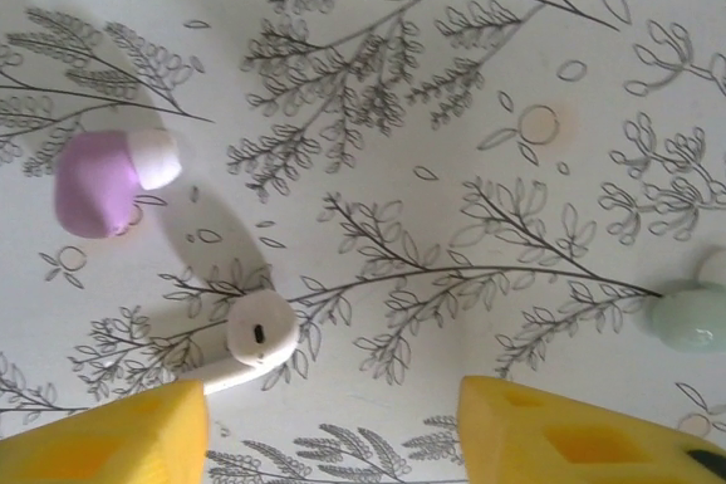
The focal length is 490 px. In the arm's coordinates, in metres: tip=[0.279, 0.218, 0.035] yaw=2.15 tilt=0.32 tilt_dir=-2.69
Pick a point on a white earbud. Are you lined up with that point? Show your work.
White earbud: pixel (261, 324)
Spot straight below the gripper: (328, 356)
Gap right in the picture: about -0.014 m
Gap up in the picture: about 0.009 m
Picture right, in the arm's axes = (cos(yaw), sin(yaw)) = (cos(2.15), sin(2.15)) = (-0.547, 0.837)
Picture up, in the arm's axes = (-sin(yaw), cos(yaw)) = (-0.837, -0.547)
Move = gap right * picture right + gap up * picture up = -0.014 * (-0.547, 0.837) + 0.009 * (-0.837, -0.547) = (0.000, -0.017) m
New position = tip + move = (0.279, 0.218) + (0.000, -0.017) = (0.279, 0.201) m
Distance to move = sqrt(0.000^2 + (-0.017)^2) = 0.017 m
Lined up (within 0.02 m)? 0.017 < 0.02, so yes
